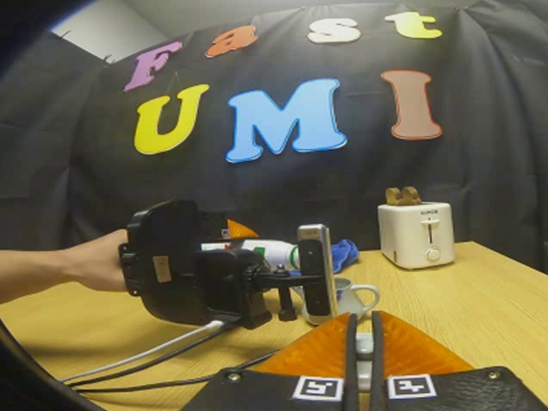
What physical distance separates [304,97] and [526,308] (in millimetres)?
813

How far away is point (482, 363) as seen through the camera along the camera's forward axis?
0.425 ft

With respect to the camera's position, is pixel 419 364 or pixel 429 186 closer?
pixel 419 364

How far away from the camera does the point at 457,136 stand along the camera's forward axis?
0.625 meters

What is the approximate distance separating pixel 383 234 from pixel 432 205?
0.646 feet

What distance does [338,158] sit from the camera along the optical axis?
28.86 inches

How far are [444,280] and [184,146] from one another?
2.902 ft

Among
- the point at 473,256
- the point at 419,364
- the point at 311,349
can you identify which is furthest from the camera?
the point at 473,256

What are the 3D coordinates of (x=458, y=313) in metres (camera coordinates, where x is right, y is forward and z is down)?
(0.230, 0.244, 0.158)

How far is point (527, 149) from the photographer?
0.448 metres

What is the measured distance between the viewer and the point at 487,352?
5.55 inches

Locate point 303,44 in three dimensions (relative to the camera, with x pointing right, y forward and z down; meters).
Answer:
(0.048, 0.746, -0.658)

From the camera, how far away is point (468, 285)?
32.2 centimetres

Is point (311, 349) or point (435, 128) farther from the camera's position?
point (435, 128)

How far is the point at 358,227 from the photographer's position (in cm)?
72.9

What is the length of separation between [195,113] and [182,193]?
12.73 inches

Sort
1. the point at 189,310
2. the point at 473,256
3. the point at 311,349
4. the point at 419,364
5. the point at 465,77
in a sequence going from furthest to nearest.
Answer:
the point at 465,77 > the point at 473,256 > the point at 189,310 > the point at 311,349 > the point at 419,364

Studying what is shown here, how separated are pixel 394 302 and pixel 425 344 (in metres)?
0.301

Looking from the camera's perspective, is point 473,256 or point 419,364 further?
point 473,256

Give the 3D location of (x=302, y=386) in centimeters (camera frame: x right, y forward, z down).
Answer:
(0.4, 6.1, 6.3)

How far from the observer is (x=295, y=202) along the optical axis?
771 mm

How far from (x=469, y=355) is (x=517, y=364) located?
0.057 m

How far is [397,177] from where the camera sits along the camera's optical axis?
690mm
